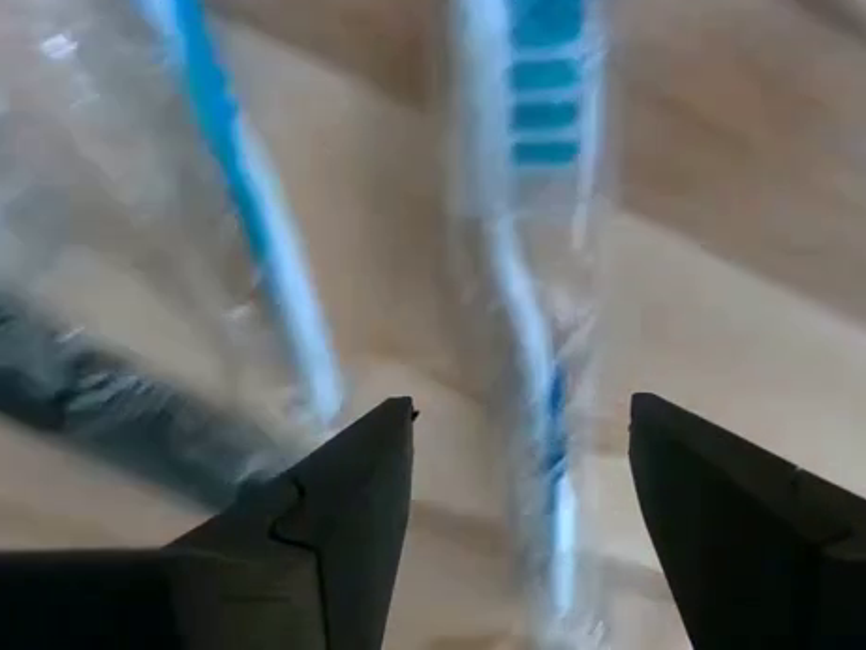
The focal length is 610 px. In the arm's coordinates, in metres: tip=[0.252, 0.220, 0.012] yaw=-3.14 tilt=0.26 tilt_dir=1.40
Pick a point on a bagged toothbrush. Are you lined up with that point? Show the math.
Bagged toothbrush: pixel (525, 29)
Where the gripper would land: (528, 363)
Offset right in the picture ≈ -0.004 m
Offset up in the picture ≈ 0.062 m
Picture right, in the arm's axes = (cos(yaw), sin(yaw)) = (cos(-3.14), sin(-3.14)) = (-1.000, -0.002)
Picture up, in the arm's axes = (-sin(yaw), cos(yaw)) = (0.002, -1.000)
Move = offset right × picture right + offset up × picture up = -0.004 × (-1.000, -0.002) + 0.062 × (0.002, -1.000) = (0.004, -0.062) m
New position = tip + move = (0.252, 0.220) + (0.004, -0.062) = (0.256, 0.158) m
Length of the move = √(0.004² + (-0.062)²) = 0.062 m
Lined up (within 0.02 m)? 0.062 ≥ 0.02, so no
